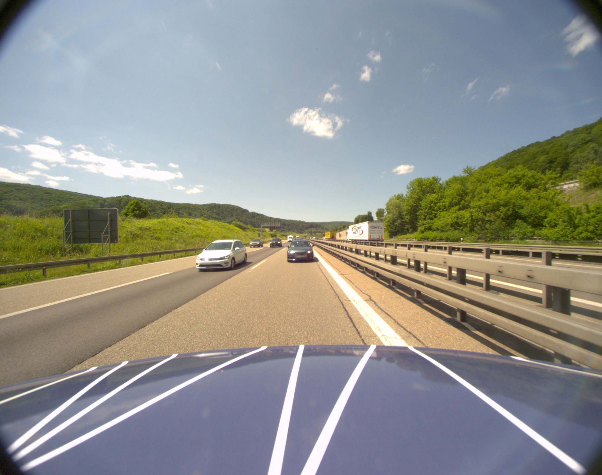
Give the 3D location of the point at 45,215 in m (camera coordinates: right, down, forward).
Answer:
(-20.42, -1.93, 16.81)

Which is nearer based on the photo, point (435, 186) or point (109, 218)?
point (109, 218)

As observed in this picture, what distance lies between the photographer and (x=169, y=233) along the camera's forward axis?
1102 inches

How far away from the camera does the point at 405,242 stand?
4007 centimetres

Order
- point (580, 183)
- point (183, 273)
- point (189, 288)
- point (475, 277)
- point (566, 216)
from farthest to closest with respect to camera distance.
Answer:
point (580, 183), point (566, 216), point (183, 273), point (189, 288), point (475, 277)

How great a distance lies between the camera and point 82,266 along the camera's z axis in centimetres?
1156

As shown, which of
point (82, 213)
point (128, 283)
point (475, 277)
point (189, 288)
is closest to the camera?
point (475, 277)

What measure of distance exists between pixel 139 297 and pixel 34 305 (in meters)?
2.61

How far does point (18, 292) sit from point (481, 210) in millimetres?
39392

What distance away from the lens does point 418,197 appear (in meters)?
42.4

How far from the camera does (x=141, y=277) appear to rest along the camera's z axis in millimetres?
10067

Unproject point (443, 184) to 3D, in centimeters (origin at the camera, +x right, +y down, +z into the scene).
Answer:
(2578, -1019, 3867)

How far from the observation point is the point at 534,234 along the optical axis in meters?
21.5

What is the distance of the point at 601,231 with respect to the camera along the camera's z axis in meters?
16.7

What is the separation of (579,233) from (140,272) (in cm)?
3324

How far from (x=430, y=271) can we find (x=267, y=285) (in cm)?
525

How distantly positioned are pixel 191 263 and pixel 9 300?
8857mm

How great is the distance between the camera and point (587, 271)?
367 centimetres

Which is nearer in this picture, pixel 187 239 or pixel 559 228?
pixel 559 228

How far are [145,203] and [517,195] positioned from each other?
197 ft

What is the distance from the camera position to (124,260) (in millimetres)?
14130

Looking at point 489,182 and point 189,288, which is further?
point 489,182

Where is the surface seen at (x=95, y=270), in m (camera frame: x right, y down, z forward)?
(-11.66, 1.72, 11.94)
